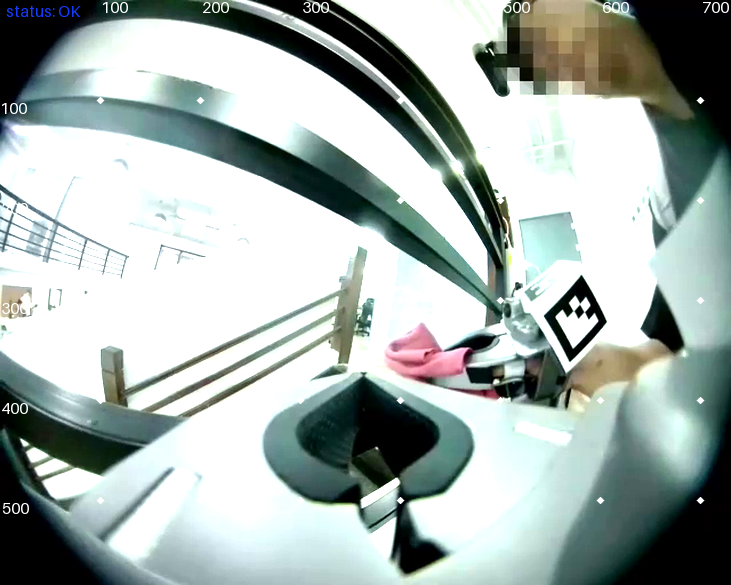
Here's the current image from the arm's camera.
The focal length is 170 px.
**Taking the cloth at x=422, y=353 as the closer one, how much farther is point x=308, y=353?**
46.2 inches

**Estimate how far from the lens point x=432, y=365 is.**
5.8 inches

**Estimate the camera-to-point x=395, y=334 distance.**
119.6 inches

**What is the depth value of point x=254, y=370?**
41.5 inches

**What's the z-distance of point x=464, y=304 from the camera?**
91.2 inches

